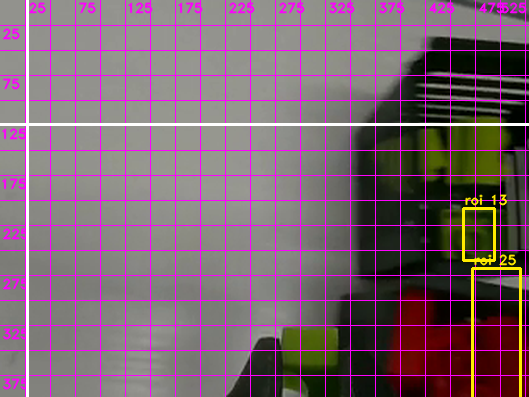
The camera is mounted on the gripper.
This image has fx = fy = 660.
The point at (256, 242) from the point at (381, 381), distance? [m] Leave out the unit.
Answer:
0.215
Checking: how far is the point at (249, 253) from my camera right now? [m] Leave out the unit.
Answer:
0.323
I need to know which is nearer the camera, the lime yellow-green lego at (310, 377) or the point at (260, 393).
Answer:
point at (260, 393)
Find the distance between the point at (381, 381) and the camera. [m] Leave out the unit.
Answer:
0.110
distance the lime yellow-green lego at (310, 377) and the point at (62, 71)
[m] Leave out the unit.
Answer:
0.243
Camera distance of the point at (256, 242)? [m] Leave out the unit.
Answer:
0.324
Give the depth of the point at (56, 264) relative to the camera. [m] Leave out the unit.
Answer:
0.314
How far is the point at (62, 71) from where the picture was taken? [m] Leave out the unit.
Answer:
0.330
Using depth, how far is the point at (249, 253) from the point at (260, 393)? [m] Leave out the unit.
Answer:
0.218
